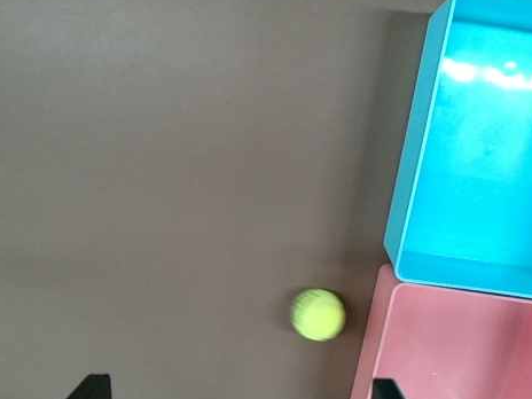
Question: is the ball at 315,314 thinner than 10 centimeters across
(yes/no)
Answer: Yes.

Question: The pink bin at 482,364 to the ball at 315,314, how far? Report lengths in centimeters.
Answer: 26.8 centimeters.

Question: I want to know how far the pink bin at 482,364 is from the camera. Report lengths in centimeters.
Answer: 64.3 centimeters.

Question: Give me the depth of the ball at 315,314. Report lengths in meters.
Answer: 0.587 meters.

